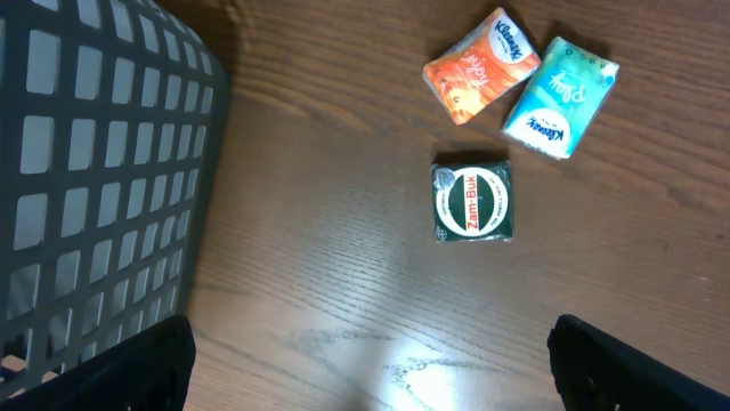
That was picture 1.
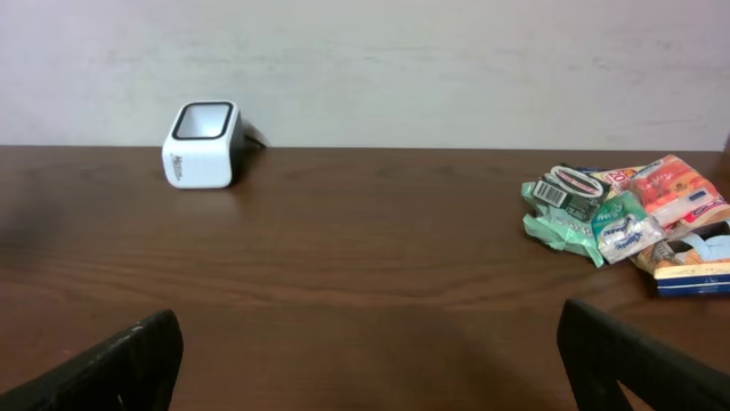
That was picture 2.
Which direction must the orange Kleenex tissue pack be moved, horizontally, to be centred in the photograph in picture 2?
Left.
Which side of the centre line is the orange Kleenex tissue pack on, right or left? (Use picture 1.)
Right.
